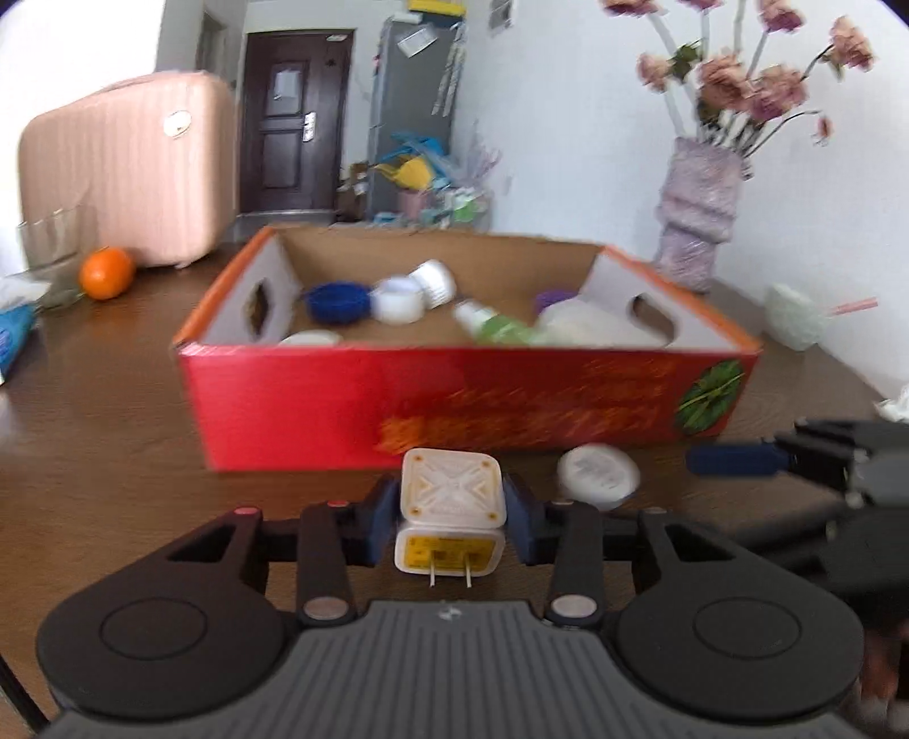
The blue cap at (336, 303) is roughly 49 mm across.
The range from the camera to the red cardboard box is 175 mm.
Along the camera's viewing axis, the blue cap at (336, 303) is 316 mm out.
